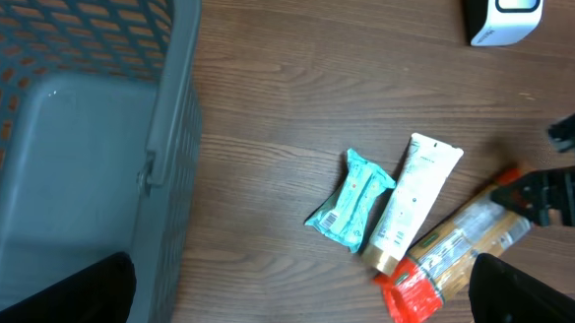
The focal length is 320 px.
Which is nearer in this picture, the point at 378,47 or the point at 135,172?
the point at 135,172

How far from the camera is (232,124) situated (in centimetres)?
47.6

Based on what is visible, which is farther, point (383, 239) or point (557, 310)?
point (383, 239)

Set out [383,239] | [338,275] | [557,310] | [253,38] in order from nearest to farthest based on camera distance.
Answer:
[557,310] → [383,239] → [338,275] → [253,38]

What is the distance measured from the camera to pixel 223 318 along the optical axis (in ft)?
1.456

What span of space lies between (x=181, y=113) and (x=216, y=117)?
0.277 m

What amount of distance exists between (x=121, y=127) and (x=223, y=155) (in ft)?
0.489

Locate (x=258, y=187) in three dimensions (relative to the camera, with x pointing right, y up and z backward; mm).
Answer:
(-42, -38, -468)

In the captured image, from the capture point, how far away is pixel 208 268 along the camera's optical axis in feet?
1.477

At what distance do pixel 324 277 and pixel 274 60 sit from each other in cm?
33.2

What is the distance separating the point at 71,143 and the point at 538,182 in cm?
61.3

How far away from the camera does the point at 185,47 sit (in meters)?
0.201

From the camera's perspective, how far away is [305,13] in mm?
505

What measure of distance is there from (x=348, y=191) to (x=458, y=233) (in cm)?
17.1

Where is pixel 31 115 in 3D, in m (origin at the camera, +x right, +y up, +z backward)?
(-0.354, 0.063, -0.449)

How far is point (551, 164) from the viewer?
0.502 meters

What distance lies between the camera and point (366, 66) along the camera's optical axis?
1.644 feet

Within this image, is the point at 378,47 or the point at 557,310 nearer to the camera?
the point at 557,310

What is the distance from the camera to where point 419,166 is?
45.2 centimetres

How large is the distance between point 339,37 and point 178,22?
0.355 metres

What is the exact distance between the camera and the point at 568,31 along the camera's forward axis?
0.534 meters

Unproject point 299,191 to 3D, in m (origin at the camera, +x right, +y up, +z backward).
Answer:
(0.018, -0.044, -0.471)

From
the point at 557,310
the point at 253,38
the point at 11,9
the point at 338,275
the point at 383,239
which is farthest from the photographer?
the point at 253,38
